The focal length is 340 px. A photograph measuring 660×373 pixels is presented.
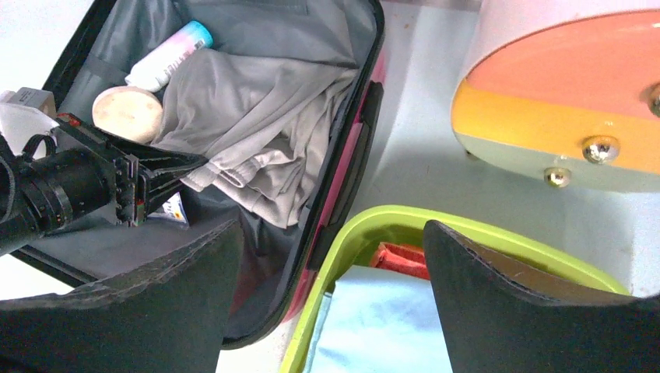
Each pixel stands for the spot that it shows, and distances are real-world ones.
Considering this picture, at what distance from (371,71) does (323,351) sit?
28.1 centimetres

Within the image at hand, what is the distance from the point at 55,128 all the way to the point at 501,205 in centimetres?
45.4

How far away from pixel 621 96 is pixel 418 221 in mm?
189

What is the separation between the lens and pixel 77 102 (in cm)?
45.3

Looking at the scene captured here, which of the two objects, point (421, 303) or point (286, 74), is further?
point (286, 74)

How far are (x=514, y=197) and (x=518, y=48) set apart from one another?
0.23 meters

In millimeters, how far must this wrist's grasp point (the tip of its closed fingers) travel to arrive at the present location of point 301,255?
169

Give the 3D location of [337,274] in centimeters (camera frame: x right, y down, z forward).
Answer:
(0.5, 9.3, 35.6)

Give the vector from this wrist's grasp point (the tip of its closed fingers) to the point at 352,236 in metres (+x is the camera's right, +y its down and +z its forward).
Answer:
(0.021, 0.034, 0.201)

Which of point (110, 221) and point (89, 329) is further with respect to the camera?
point (110, 221)

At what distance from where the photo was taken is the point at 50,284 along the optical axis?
489mm

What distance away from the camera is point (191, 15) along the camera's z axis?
0.51 meters

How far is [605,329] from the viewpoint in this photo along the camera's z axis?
50 millimetres

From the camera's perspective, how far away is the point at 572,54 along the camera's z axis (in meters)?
0.19

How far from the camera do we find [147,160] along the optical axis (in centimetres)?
32.3

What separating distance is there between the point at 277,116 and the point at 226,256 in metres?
0.32

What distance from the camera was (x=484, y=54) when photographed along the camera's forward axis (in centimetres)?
22.7

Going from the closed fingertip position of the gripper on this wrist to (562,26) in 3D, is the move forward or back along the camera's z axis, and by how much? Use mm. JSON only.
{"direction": "forward", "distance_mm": 35}

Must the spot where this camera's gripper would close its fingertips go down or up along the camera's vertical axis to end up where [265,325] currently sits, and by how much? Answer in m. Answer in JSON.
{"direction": "down", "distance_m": 0.105}

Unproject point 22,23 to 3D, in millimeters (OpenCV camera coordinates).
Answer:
(-495, -261, 530)

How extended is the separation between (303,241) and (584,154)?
0.800ft

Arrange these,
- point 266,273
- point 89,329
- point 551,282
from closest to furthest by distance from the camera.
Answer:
point 89,329 < point 551,282 < point 266,273

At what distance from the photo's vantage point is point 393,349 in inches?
12.00

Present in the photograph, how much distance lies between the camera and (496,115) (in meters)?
0.27

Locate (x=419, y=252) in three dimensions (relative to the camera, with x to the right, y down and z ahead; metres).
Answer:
(0.087, 0.066, 0.339)

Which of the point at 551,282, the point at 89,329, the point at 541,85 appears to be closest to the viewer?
the point at 89,329

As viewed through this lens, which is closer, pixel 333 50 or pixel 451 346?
pixel 451 346
